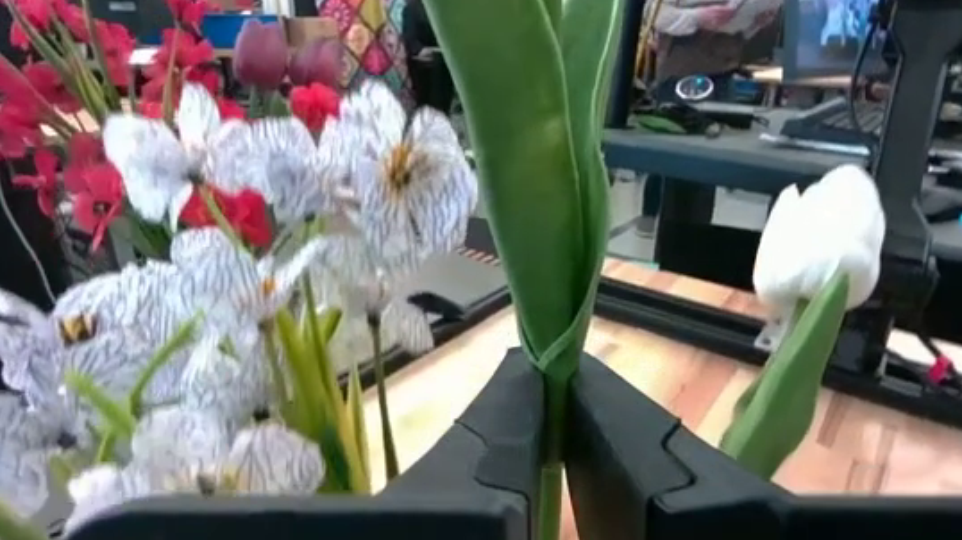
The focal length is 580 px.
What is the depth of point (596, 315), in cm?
71.8
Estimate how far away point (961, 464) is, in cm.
48.4
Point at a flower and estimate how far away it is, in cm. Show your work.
Location: (261, 42)
Endpoints: (257, 87), (264, 23)
Apparent size = √((264 - 257)² + (87 - 23)²) = 64 px
True size ≈ 4.1 cm
Depth = focal length · true size / apparent size = 580 · 4.1 / 64 = 37.2 cm
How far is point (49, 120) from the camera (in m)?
0.289
